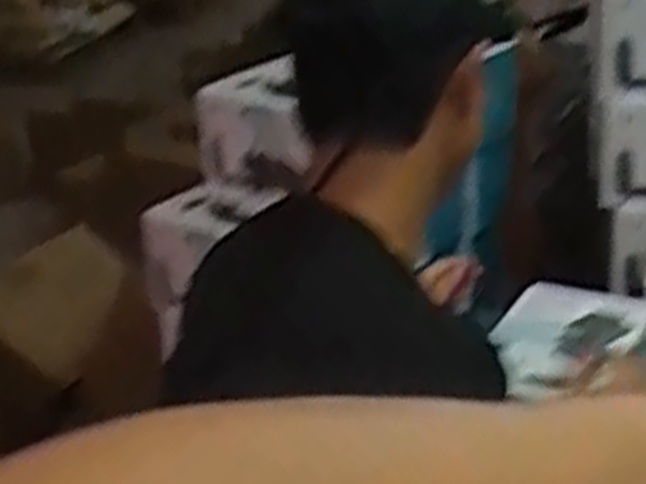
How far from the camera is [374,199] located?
0.928m

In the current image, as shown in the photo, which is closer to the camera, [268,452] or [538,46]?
[268,452]

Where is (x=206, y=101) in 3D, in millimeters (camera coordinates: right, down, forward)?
(-159, -193, 1541)

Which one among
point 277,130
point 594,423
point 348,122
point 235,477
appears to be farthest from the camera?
point 277,130

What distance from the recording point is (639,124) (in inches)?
57.60

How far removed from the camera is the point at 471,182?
5.714 feet

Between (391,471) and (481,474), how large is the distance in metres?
0.029

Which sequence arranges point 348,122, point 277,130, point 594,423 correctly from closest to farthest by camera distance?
point 594,423 < point 348,122 < point 277,130

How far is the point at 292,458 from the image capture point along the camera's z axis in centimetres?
30.2

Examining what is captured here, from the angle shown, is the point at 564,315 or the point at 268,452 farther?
the point at 564,315

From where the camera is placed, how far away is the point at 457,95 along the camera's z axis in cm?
92.3

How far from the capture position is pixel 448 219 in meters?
1.742

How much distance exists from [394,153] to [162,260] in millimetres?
679

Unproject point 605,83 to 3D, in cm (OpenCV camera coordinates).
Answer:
(37.4, -21.0, 145.6)

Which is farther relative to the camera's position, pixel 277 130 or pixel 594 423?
pixel 277 130

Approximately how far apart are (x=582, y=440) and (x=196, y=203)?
127.0 centimetres

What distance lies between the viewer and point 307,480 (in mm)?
300

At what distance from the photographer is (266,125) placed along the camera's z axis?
5.037 ft

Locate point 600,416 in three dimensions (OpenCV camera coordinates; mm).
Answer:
(85, 53, 333)

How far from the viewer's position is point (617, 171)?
148.4 centimetres

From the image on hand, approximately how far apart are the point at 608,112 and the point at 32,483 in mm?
1288

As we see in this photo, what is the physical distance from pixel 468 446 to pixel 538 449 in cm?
2.2

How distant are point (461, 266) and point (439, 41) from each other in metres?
0.478
